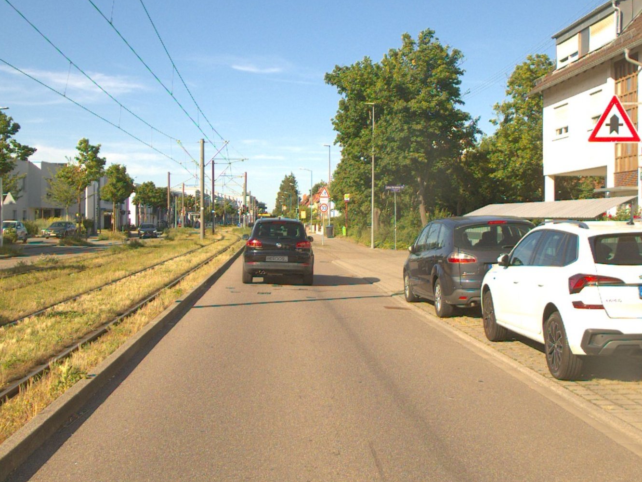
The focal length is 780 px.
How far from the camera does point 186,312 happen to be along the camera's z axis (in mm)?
13456

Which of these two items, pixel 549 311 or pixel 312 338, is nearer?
pixel 549 311

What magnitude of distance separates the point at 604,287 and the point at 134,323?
6.84 m

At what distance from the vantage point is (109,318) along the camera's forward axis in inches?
492

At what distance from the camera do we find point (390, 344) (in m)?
10.2

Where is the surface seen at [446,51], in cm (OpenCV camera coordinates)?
(762, -1097, 4721)

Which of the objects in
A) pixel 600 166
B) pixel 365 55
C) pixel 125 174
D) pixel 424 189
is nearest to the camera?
pixel 600 166

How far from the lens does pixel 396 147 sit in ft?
152

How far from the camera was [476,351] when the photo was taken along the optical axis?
9865mm

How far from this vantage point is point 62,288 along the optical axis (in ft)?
57.6

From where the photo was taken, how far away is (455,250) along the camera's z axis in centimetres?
1273

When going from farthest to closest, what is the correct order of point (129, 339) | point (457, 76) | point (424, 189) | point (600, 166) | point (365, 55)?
point (424, 189) > point (365, 55) > point (457, 76) > point (600, 166) > point (129, 339)

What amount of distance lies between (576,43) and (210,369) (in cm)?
2758

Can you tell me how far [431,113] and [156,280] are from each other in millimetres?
30568

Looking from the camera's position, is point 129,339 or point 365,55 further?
point 365,55

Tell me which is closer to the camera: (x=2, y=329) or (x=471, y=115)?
(x=2, y=329)

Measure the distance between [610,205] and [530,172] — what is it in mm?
32041

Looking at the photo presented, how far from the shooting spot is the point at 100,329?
11.5 m

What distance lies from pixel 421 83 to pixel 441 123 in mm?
3873

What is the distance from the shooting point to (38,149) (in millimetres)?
39906

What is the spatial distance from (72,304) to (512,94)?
139 ft

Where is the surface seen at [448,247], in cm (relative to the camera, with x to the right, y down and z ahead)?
(210, 10, 1297)

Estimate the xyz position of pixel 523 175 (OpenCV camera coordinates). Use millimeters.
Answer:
(12799, -3952, 49706)
